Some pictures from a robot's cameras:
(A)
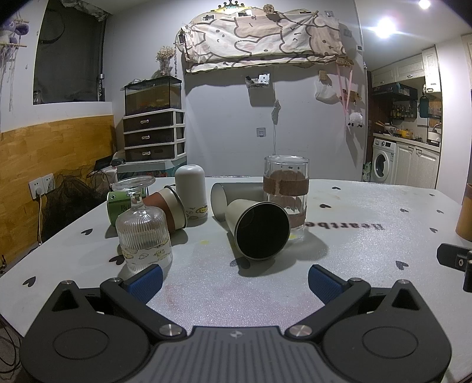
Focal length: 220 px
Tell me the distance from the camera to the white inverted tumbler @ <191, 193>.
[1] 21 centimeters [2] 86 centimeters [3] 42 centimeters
3
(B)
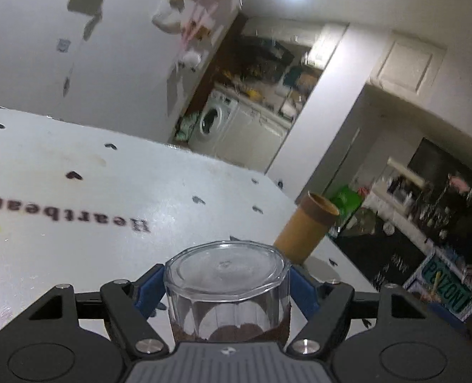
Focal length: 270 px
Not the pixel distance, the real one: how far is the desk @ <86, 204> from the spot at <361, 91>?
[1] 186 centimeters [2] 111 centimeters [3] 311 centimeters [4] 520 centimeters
1
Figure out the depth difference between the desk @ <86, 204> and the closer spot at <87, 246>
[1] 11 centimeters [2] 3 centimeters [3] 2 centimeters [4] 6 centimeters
4
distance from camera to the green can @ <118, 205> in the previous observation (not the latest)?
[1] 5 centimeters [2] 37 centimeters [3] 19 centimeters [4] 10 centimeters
2
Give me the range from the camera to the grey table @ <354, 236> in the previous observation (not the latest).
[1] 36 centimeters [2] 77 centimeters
1
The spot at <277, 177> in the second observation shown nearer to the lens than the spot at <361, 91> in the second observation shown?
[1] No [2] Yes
1
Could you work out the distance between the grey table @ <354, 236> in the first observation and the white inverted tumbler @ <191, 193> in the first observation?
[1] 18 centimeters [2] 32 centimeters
2
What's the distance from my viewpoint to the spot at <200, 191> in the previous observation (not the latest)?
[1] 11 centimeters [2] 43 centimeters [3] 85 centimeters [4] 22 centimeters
2
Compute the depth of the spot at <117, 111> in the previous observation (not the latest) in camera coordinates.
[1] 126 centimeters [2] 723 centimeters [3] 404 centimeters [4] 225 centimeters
1
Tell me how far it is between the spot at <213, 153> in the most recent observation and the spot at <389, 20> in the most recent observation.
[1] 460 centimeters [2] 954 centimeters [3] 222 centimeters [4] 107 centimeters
3
